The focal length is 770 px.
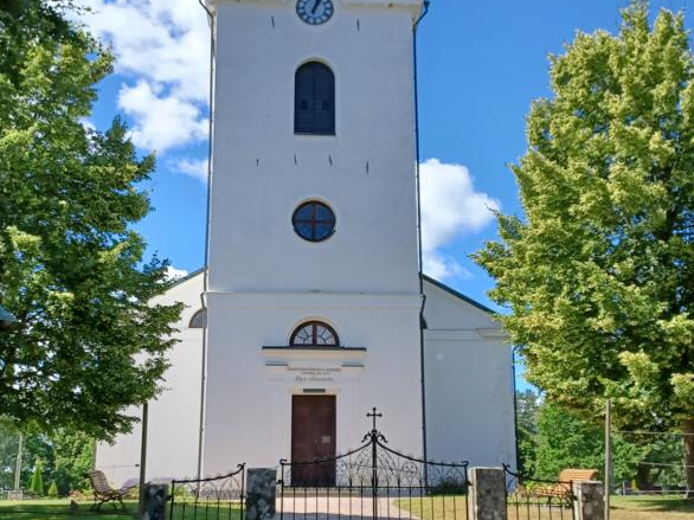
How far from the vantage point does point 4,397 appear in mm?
14545

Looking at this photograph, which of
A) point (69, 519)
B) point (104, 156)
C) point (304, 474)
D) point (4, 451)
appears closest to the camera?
point (69, 519)

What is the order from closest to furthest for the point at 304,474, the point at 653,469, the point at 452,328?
the point at 304,474
the point at 452,328
the point at 653,469

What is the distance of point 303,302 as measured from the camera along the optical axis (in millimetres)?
22473

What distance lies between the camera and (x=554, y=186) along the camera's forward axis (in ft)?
62.7

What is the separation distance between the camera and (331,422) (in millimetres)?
22169

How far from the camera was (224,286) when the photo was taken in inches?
879

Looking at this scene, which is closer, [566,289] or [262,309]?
[566,289]

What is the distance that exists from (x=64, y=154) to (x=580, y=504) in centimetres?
1169

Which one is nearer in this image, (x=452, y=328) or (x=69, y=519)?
(x=69, y=519)

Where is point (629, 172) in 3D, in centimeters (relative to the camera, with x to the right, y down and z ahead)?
(622, -192, 1695)

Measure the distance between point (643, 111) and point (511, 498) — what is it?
10.3 metres

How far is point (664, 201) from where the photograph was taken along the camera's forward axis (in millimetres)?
17738

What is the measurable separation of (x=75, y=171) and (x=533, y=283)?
11.2 m

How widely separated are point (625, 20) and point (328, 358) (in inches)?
494

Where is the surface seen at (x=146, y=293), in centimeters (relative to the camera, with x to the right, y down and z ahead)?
(-419, 70, 1605)

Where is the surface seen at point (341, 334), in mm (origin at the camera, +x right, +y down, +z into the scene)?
(-150, 2206, 22507)

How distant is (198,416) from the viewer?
2431 centimetres

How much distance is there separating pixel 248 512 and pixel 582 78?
596 inches

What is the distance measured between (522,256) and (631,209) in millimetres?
3371

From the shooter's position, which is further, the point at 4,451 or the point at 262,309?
the point at 4,451

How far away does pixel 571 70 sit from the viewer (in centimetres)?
2125

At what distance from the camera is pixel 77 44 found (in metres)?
9.07
